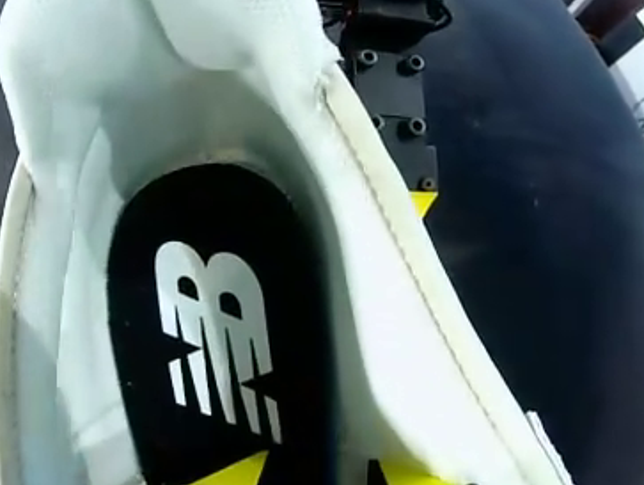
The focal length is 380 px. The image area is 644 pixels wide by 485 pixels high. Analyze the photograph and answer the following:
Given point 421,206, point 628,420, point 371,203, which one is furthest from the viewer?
point 628,420

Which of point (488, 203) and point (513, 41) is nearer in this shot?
point (488, 203)

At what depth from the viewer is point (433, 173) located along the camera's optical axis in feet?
0.316

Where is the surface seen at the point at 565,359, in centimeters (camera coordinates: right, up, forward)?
(12.3, -5.3, 15.3)

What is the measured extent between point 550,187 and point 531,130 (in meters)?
0.037

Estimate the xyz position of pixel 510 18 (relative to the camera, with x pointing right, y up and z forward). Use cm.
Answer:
(14.0, 18.1, 22.7)

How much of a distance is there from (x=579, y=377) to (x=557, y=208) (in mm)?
91

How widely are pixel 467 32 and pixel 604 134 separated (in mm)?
120

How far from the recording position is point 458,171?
17.1 cm

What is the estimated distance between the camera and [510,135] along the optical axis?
0.186m

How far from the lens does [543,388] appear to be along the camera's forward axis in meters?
0.147

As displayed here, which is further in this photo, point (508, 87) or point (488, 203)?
point (508, 87)

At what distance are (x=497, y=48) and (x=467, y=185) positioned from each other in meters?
0.122

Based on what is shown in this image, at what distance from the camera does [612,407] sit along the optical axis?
0.495 feet

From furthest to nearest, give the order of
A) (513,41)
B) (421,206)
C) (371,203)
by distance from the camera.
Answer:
1. (513,41)
2. (421,206)
3. (371,203)

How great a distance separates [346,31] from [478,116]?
11.6cm

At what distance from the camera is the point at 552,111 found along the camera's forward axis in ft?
0.660

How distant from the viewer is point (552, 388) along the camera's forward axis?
148 mm

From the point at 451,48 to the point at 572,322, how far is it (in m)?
0.170

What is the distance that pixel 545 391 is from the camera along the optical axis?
147 mm

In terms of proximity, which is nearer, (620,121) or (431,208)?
(431,208)

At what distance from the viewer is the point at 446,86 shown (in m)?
0.188

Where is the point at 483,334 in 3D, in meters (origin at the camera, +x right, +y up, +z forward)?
(0.071, -0.038, 0.150)
